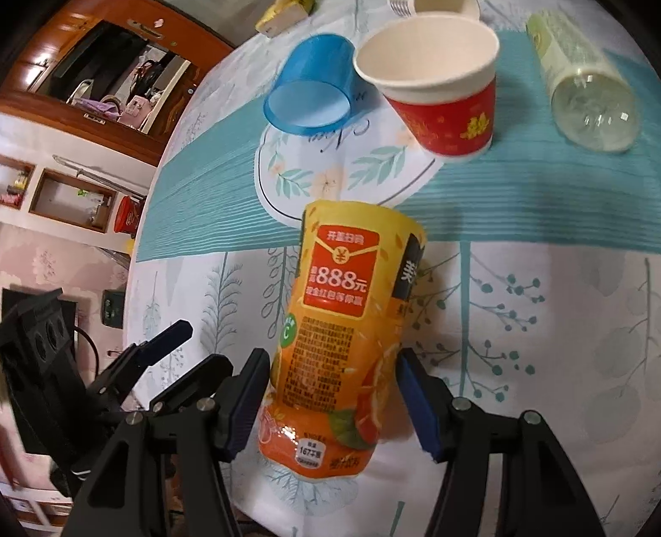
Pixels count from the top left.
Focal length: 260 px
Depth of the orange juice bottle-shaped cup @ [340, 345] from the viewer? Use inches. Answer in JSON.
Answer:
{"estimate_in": 3.7}
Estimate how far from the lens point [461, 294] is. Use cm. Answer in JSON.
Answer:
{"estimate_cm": 12.1}
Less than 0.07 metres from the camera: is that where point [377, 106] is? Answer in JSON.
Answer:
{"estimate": false}
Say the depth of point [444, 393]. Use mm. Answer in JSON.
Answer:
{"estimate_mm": 81}
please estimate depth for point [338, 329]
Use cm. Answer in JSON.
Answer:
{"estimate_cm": 9.4}
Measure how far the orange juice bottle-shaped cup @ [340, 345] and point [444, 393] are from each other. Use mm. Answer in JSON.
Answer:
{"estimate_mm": 43}
